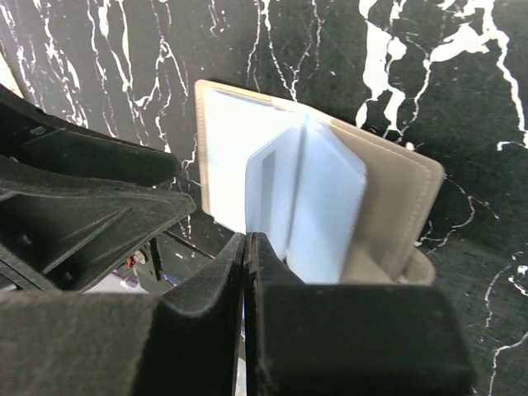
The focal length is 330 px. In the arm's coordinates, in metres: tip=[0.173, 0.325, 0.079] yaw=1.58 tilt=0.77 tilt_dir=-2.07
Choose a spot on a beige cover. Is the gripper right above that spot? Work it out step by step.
Beige cover: at (404, 179)
Going straight down, the gripper lands at: (296, 202)
Gap right in the image ≈ 0.048 m
Gap up in the image ≈ 0.026 m
Image right, in the arm's axes = (cos(yaw), sin(yaw)) = (cos(1.58), sin(1.58)) = (-0.009, 1.000)
Image up, in the arm's axes = (-sin(yaw), cos(yaw)) = (-1.000, -0.009)
Move = gap right × image right + gap up × image up = 0.048 × (-0.009, 1.000) + 0.026 × (-1.000, -0.009) = (-0.026, 0.048) m
Goal = tip + move = (0.173, 0.325) + (-0.026, 0.048) = (0.147, 0.373) m
Distance to move = √((-0.026)² + 0.048²) = 0.055 m
Lined up (within 0.02 m)? 0.055 ≥ 0.02, so no
